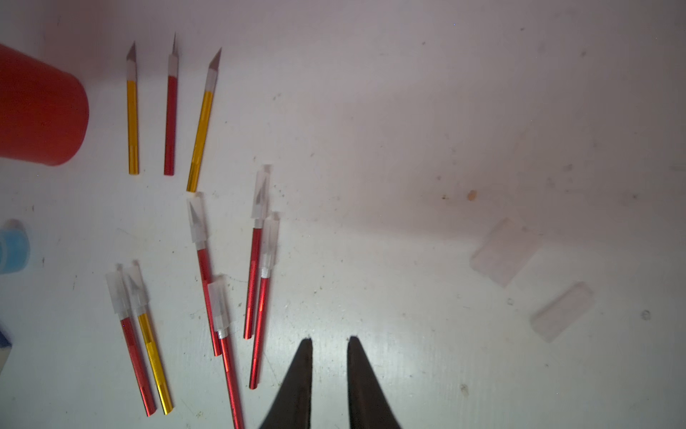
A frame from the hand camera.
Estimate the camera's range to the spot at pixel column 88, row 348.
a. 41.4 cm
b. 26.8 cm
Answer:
b. 26.8 cm
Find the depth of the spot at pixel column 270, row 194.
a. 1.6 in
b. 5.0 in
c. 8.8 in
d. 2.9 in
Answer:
c. 8.8 in
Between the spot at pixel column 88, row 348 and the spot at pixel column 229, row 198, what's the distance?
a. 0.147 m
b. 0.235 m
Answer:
b. 0.235 m
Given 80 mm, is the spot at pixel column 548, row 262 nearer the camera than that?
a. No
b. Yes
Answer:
a. No
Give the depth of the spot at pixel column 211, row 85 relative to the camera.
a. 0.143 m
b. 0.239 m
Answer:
b. 0.239 m
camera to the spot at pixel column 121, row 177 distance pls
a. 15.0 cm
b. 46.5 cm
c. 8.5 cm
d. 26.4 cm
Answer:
d. 26.4 cm
